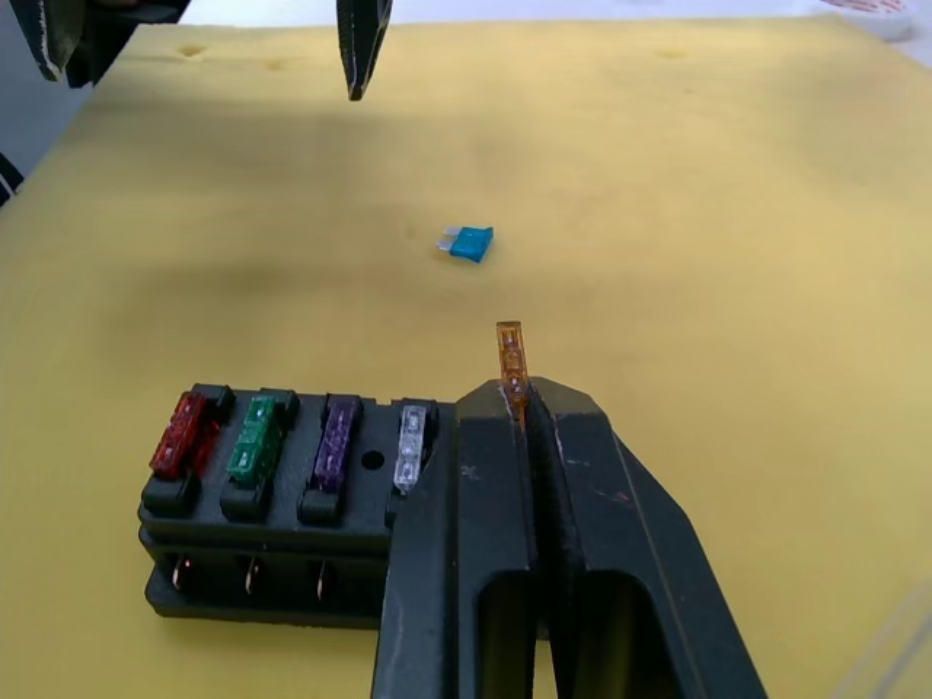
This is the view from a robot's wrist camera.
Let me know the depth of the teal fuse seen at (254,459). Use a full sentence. Relative to the camera, the teal fuse seen at (254,459) sits at a depth of 115 millimetres.
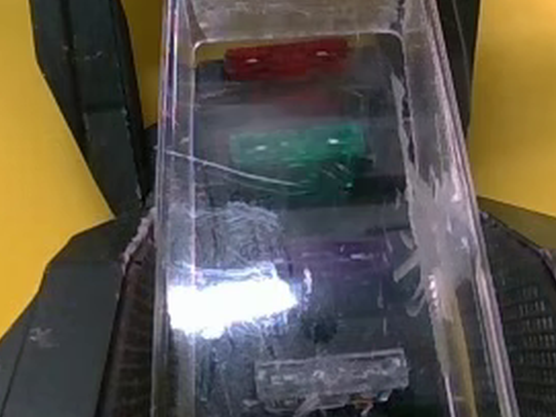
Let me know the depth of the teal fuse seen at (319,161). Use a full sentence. Relative to the camera, the teal fuse seen at (319,161) sits at a depth of 101 millimetres.
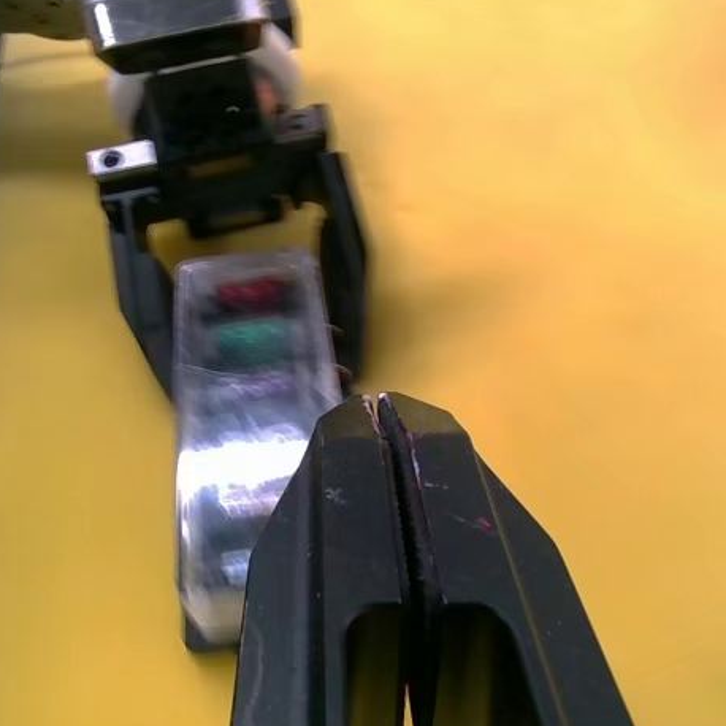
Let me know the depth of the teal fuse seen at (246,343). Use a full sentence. Relative to the camera, the teal fuse seen at (246,343) sits at a depth of 158 millimetres.
